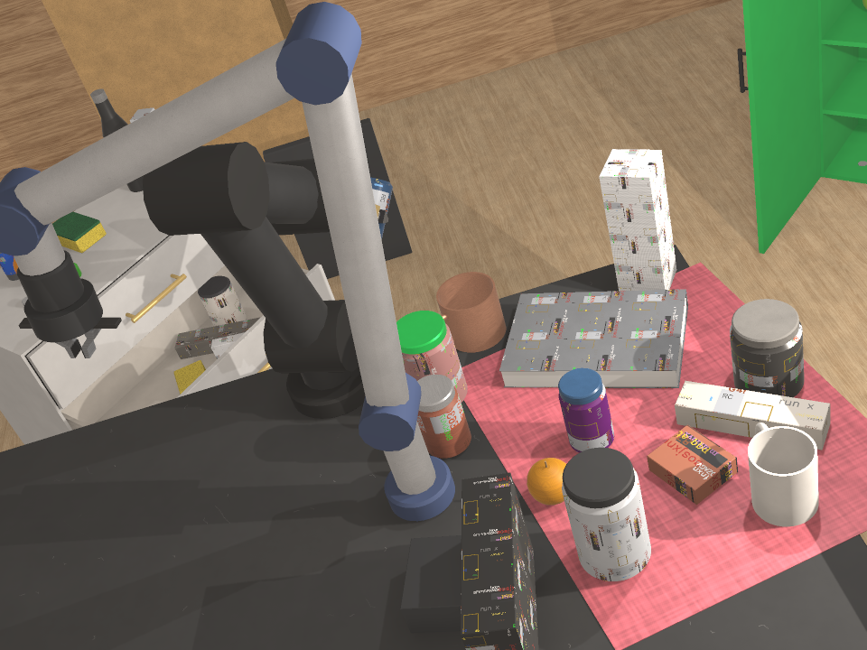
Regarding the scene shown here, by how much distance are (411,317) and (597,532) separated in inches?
17.69

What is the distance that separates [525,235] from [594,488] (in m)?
2.05

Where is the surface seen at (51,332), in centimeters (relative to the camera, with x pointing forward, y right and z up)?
(127.9, -44.7, -0.9)

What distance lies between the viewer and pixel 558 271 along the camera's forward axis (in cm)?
303.6

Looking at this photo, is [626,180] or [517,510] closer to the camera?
[517,510]

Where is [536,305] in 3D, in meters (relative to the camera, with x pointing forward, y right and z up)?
(1.647, 0.156, 0.029)

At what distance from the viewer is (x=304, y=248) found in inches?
125.62

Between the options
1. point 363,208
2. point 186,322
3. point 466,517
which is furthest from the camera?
point 186,322

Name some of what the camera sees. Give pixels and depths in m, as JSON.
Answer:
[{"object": "jar", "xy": [606, 514], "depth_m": 1.201}]

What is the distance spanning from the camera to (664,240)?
1600 millimetres

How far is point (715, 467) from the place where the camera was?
1341 millimetres

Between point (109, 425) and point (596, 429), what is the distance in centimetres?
79.5

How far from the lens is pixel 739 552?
1.28m

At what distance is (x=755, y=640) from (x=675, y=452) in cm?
26.5

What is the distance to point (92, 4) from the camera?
297.4 cm

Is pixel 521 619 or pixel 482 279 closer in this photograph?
pixel 521 619

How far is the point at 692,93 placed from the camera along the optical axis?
140.41 inches

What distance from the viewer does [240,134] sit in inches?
129.23
